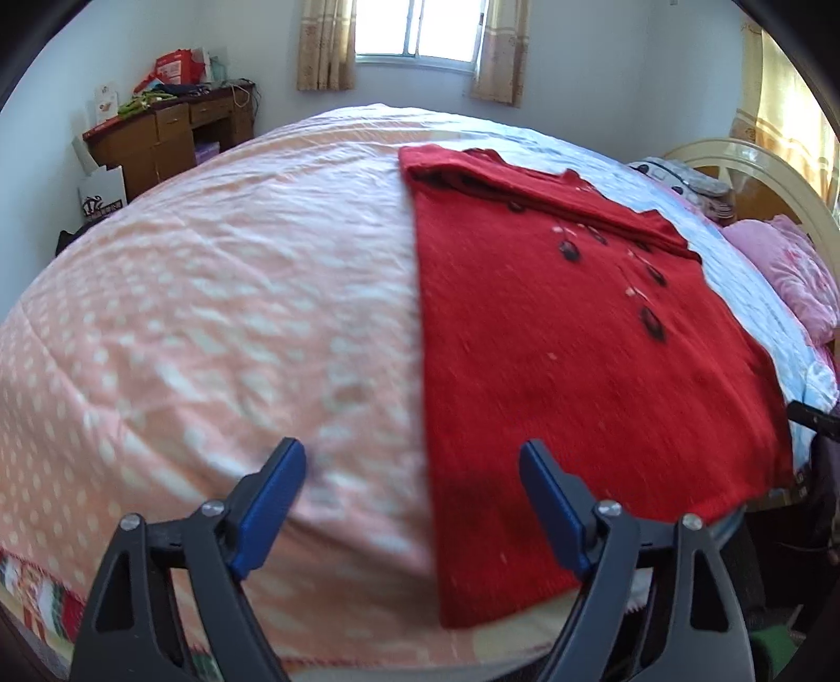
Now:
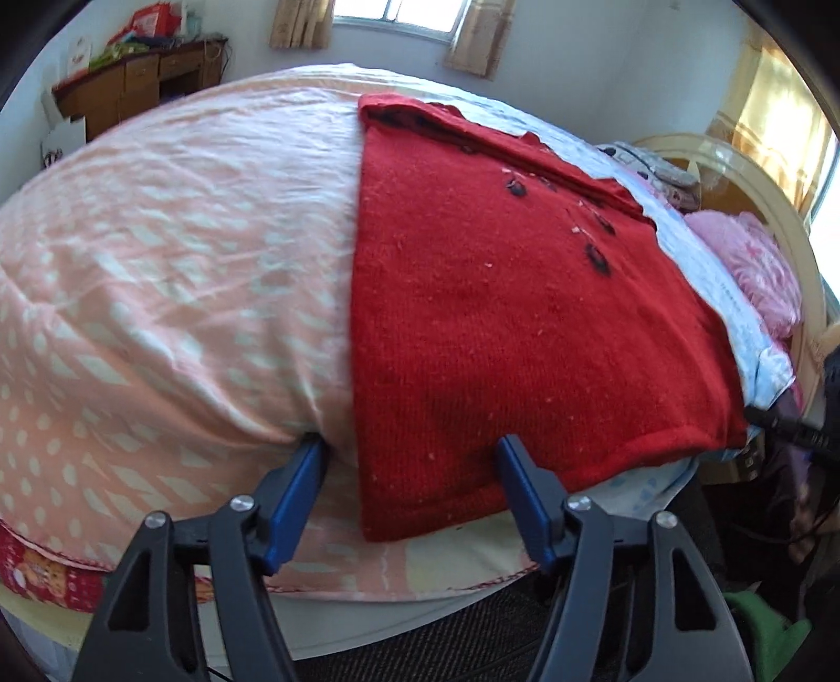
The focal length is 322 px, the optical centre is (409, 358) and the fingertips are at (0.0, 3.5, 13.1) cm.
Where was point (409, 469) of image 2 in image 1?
[484, 573]
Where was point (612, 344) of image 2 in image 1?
[668, 423]
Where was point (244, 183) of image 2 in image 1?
[300, 276]
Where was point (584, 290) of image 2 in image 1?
[642, 367]
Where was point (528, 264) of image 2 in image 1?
[589, 347]
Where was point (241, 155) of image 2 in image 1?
[290, 238]
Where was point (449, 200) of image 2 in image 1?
[507, 280]
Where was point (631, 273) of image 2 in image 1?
[684, 330]
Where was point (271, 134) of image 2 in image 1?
[317, 208]
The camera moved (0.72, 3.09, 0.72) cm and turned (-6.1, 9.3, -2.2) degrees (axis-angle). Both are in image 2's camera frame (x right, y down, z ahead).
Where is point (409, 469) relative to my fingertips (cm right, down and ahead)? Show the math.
Same point in image 1: (484, 573)
Lens distortion: too large to triangulate
Estimated depth ≈ 9.9 cm
Right of the camera ≈ 0.0 cm
Down from the camera ≈ 3.6 cm
Offset = (right, down, depth) - fingertips = (0.0, 3.6, 9.9) - (0.0, 3.5, 13.1) = (0.0, 0.1, -3.2) cm
Is that point where the fingertips would close? maybe
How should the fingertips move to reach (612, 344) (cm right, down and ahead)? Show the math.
Same point in image 1: (668, 423)
Lens distortion: too large to triangulate
Estimated depth ≈ 14.6 cm
Right of the camera ≈ 10.8 cm
Down from the camera ≈ -0.7 cm
Offset = (right, down, depth) - fingertips = (10.8, -0.7, 14.6) - (0.0, 3.5, 13.1) = (10.8, -4.2, 1.5) cm
Is that point where the fingertips would close? no
